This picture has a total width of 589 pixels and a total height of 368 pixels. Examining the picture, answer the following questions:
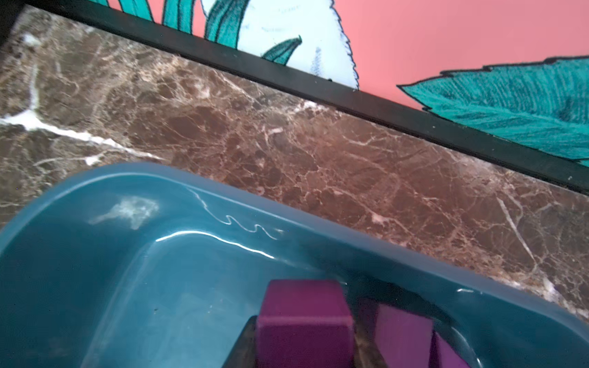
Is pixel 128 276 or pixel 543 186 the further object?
pixel 543 186

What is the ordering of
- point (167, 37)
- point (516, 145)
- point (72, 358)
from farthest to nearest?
point (167, 37) → point (516, 145) → point (72, 358)

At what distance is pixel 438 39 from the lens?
160mm

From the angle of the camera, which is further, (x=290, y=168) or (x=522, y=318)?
(x=290, y=168)

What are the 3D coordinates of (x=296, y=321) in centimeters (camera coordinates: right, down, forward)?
(0.1, 4.0, 7.0)

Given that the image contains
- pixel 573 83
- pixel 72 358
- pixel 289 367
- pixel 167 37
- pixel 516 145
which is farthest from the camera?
pixel 167 37

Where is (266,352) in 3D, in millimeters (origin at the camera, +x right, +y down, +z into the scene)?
(-9, 48, 69)

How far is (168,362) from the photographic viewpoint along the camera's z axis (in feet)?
0.419

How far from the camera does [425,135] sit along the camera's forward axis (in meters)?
0.189

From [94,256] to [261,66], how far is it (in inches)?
7.00

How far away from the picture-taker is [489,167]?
17.0cm

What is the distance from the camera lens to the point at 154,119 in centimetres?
17.8

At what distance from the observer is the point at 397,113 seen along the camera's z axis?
0.674 feet

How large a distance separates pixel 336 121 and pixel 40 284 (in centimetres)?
18.1

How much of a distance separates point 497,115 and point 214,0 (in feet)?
0.799

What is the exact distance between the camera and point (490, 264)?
0.150 meters

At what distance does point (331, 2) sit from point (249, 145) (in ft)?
0.351

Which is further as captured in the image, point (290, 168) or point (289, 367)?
point (290, 168)

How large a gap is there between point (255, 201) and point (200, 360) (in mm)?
101

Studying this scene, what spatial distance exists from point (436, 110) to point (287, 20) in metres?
0.143

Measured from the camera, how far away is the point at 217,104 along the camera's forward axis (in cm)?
18.1

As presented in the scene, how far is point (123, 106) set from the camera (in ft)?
0.591

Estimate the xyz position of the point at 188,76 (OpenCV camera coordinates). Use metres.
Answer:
(-0.083, -0.077, 0.188)
